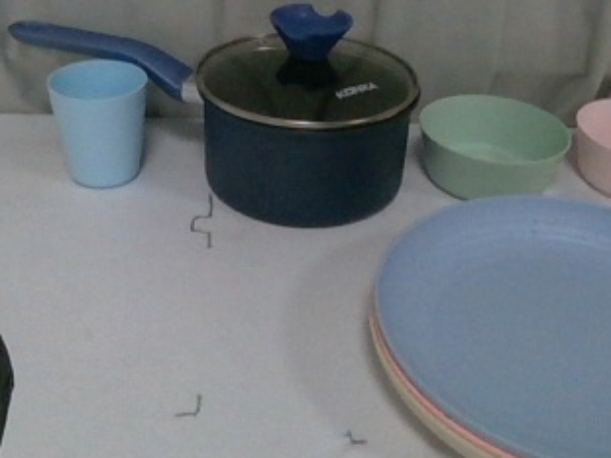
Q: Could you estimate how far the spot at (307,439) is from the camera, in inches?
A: 16.5 inches.
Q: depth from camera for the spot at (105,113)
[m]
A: 0.568 meters.
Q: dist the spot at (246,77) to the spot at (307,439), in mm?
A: 274 millimeters.
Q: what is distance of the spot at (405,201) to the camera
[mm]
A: 623 millimeters.
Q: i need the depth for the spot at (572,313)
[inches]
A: 20.0 inches.
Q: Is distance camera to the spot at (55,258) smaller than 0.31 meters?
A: No.
